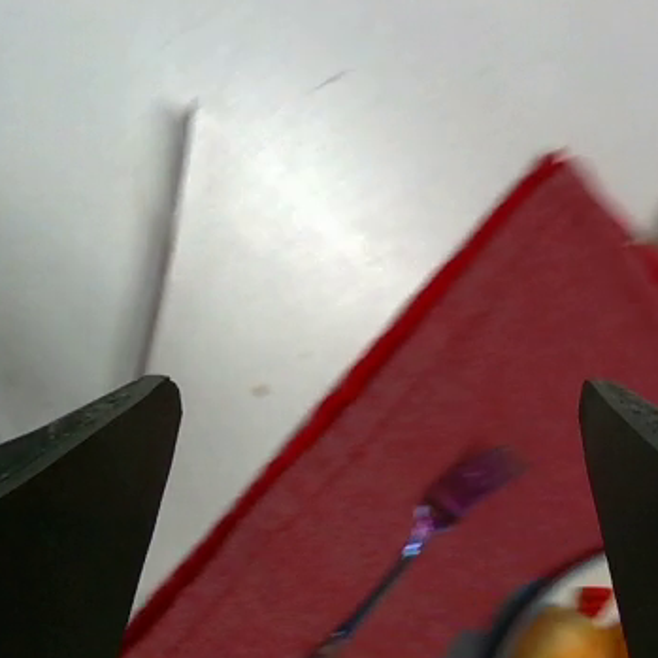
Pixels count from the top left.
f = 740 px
the plate at <587, 589> horizontal offset from tool tip (millimeters; positive means right) = +120
fingertip plane to the plate at <587, 589> (millimeters) = 76
